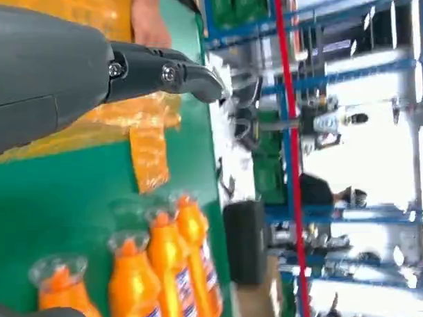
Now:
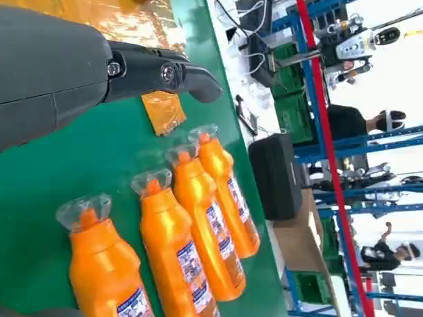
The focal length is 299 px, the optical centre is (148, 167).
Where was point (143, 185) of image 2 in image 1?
[119, 245]
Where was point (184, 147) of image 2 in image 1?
[164, 209]
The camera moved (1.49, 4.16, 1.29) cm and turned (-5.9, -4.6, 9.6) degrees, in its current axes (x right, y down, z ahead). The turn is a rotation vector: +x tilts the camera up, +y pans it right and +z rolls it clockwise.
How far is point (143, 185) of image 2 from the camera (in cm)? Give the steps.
Same point in image 1: (119, 245)
Lens distortion: small
Without the rotation = (119, 245) rotated by (5.9, 4.6, -9.6) degrees = (154, 214)
Shift in y = 214 - 185 = 29 px
Pixels from centre = 214 - 167 = 47 px
Depth = (focal length · move down - pixels from centre · move ahead) / shift = (299 · 4.16 - 47 · 1.29) / 29 = (1243.84 - 60.63) / 29 = 1183.21 / 29 = 40.8 cm
